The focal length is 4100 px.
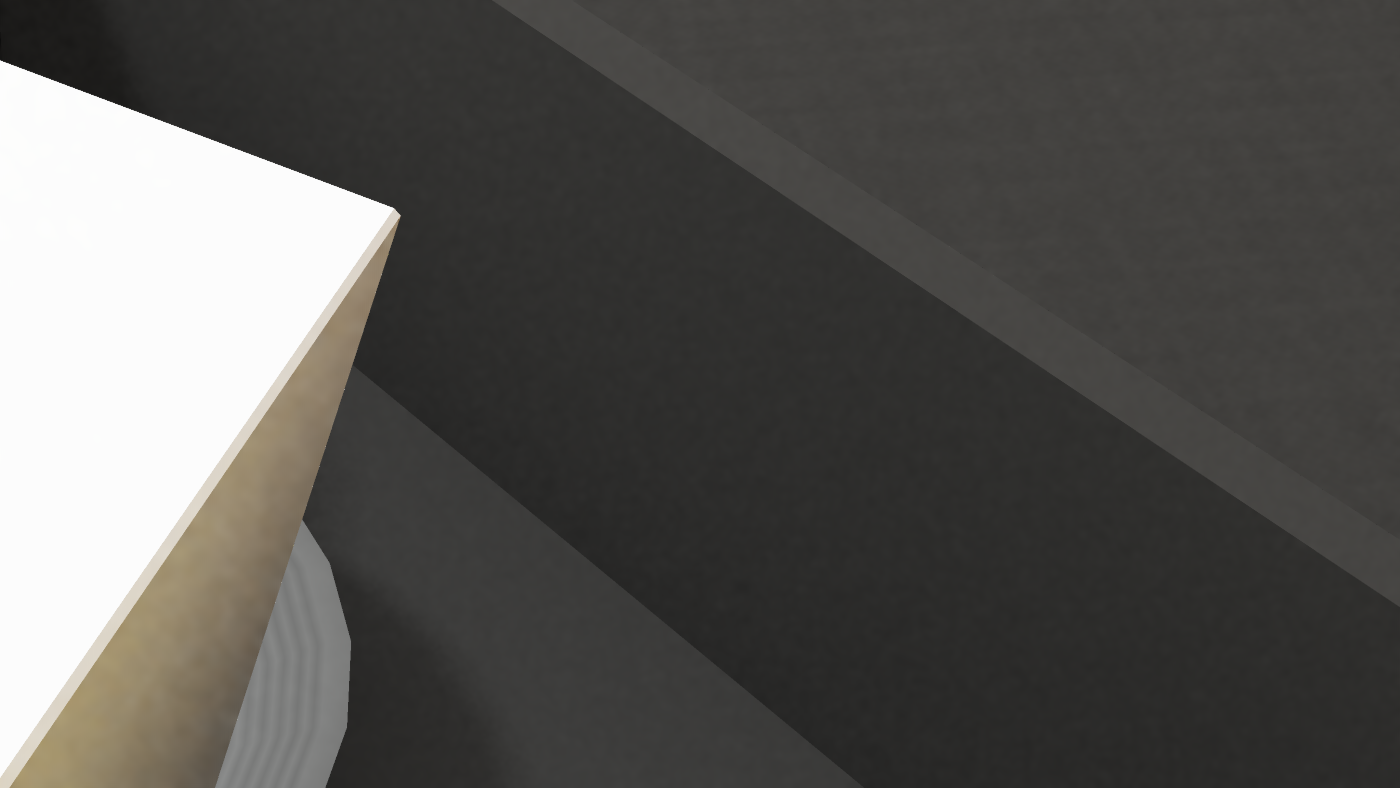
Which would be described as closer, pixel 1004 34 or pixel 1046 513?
pixel 1046 513

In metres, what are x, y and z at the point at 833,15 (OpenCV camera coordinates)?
(0.023, -0.065, 0.700)

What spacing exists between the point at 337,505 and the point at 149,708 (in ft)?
0.623

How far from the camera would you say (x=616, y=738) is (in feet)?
1.661

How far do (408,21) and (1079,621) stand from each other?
0.472ft

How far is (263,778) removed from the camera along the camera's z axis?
1.536 ft

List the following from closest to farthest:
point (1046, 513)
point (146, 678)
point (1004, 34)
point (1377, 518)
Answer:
point (146, 678), point (1046, 513), point (1377, 518), point (1004, 34)

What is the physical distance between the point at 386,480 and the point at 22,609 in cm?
23.8

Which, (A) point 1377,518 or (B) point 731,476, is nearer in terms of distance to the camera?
(B) point 731,476

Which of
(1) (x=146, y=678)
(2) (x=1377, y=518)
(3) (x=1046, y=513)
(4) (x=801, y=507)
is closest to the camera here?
(1) (x=146, y=678)

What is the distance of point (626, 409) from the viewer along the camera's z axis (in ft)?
1.713

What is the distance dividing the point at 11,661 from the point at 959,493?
6.70 inches

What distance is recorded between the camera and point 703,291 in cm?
49.8

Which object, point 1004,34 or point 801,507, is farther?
point 1004,34

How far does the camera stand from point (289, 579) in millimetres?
503

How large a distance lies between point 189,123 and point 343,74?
5.4cm

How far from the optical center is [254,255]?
39.4 cm

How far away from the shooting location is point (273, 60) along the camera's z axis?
1.905 ft

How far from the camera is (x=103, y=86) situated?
0.634 meters

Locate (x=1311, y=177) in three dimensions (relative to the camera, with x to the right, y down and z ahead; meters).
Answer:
(0.097, -0.034, 0.650)

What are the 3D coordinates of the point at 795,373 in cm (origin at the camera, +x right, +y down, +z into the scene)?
(1.1, -0.2, 48.5)

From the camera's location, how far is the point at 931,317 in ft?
1.502

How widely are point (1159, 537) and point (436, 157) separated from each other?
0.489 feet
